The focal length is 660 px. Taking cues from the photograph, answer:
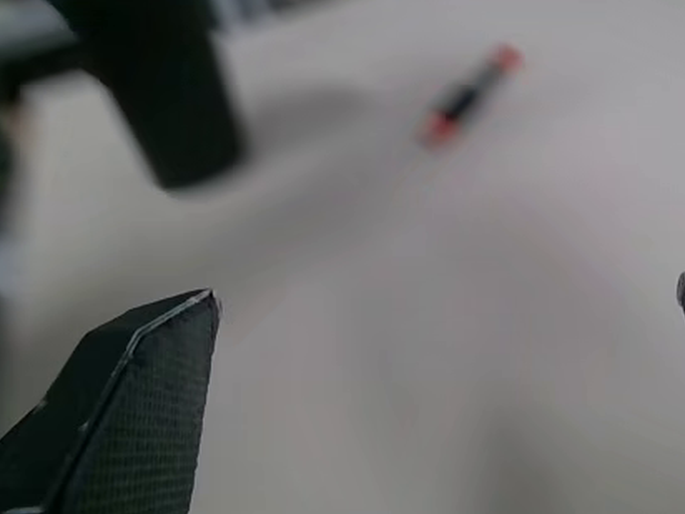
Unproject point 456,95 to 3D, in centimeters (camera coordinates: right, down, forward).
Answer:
(6.8, -9.6, 38.8)

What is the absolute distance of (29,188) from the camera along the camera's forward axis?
44.9cm

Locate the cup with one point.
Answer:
[147,59]

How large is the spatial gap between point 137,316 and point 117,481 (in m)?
0.022

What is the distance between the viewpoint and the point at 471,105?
1.246ft

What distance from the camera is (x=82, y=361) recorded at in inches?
2.82

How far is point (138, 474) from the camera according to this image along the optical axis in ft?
0.230

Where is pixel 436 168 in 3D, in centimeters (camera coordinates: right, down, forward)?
(5.0, -4.7, 34.6)

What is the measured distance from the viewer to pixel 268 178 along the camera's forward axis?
15.09 inches

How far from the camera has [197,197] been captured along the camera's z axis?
0.386m

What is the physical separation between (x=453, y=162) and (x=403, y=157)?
0.031m

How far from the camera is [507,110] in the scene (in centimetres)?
38.0

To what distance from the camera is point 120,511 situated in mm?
66
